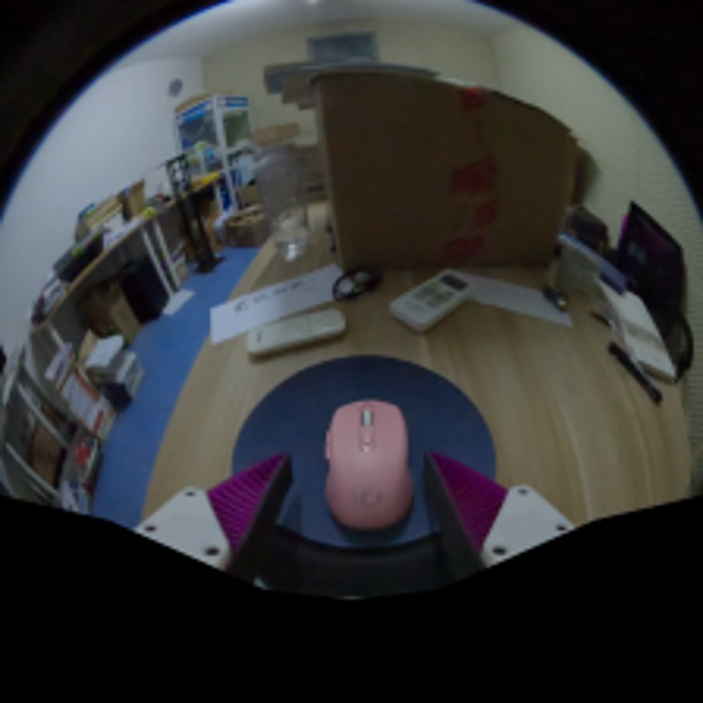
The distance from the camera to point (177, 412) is 26.4cm.
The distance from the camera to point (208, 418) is 25.6cm.
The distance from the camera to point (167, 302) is 183.3cm.
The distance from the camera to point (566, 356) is 26.8cm.
